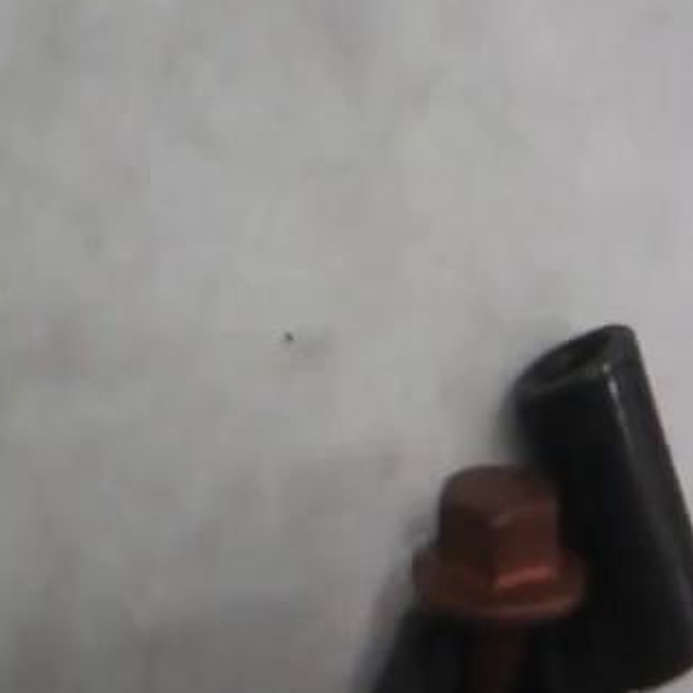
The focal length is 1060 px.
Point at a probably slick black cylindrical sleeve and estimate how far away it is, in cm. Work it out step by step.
Position in the image: (613, 495)
Endpoints: (563, 343), (665, 683)
Span in pixels = sqrt((665 - 563)^2 + (683 - 343)^2) = 355 px
True span ≈ 4.2 cm
Depth = focal length * true span / span in pixels = 1060 * 4.2 / 355 = 12.5 cm
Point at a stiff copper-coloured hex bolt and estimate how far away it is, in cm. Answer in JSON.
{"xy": [502, 541], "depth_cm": 10.2}
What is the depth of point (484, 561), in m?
0.103
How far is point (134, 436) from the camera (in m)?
0.117
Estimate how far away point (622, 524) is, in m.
0.122
